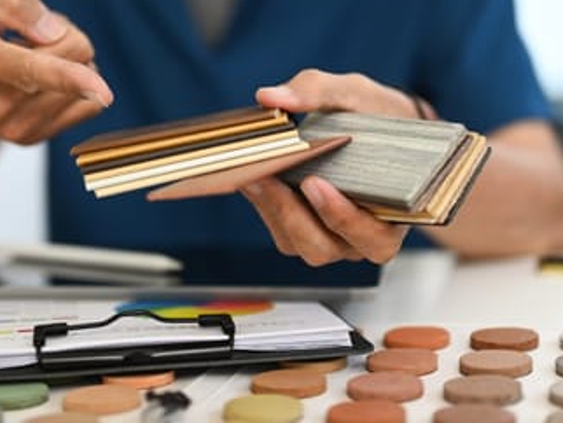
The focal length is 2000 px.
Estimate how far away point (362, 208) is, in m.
0.974
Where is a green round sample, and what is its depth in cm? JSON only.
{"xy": [11, 395], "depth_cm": 94.9}
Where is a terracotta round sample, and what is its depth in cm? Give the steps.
Location: (385, 387)
Endpoints: (347, 387), (422, 387)
Span in the image = 422 - 347 = 75 px
Real span ~ 3.6 cm
Depth = focal length * real span / span in the image = 2000 * 3.6 / 75 = 96.0 cm
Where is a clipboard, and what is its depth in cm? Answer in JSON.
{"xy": [130, 355], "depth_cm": 98.2}
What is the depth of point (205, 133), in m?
0.977
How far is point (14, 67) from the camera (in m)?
1.087
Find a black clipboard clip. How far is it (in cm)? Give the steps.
Location: (139, 350)
Endpoints: (35, 350), (235, 338)
Span in the image = sqrt((235 - 35)**2 + (350 - 338)**2) = 200 px
Real span ~ 9.8 cm
Depth = focal length * real span / span in the image = 2000 * 9.8 / 200 = 98.0 cm
